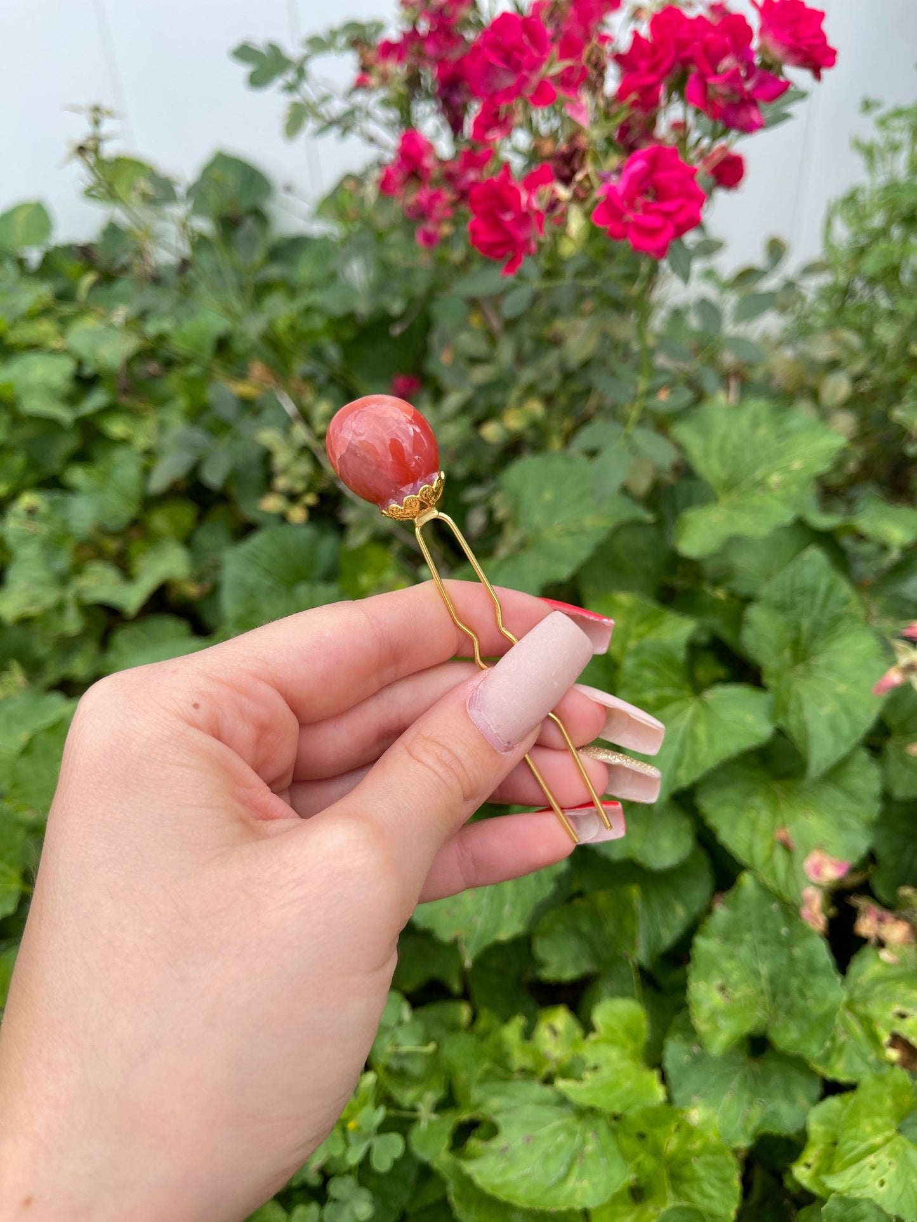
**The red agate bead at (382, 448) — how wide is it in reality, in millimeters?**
about 18 mm

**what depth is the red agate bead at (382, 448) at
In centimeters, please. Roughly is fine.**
about 15 cm

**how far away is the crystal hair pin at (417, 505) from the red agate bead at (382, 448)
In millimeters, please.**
about 15 mm

